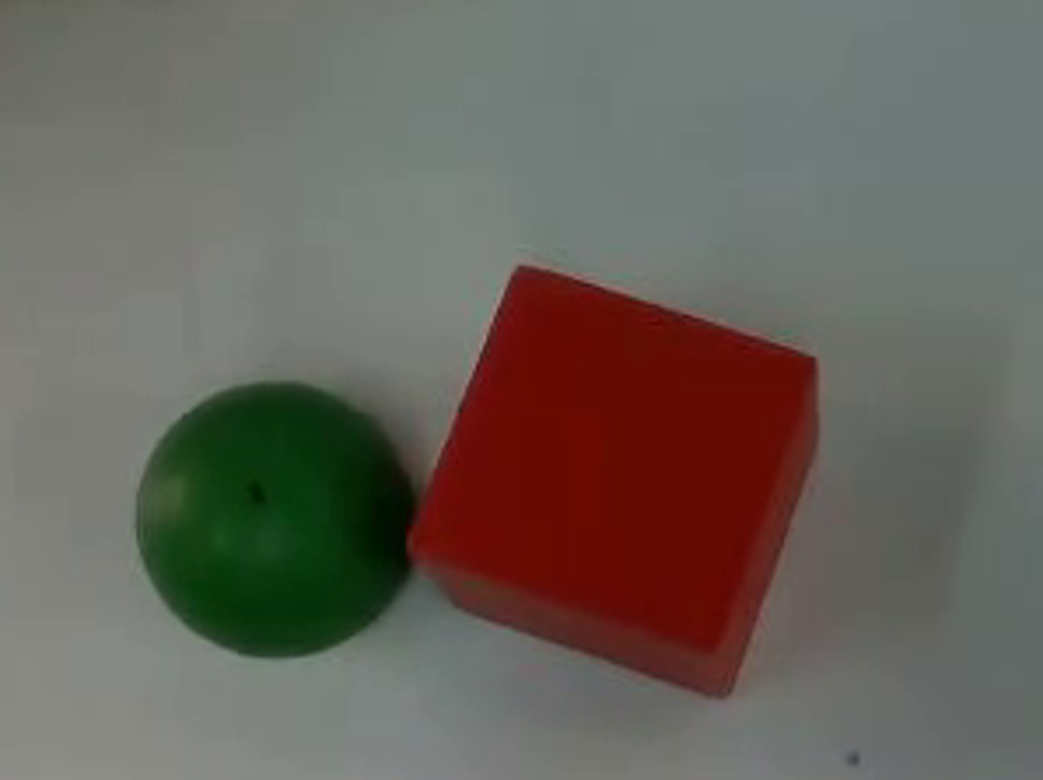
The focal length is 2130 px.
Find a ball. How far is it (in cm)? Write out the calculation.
Position in the image: (278, 519)
Opposite edges: (274, 383), (274, 659)
Apparent span = 659 - 383 = 276 px
True span ≈ 4.4 cm
Depth = focal length · true span / apparent span = 2130 · 4.4 / 276 = 34.0 cm
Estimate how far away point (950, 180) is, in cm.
38.3
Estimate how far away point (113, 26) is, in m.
0.39
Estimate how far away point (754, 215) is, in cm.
38.2
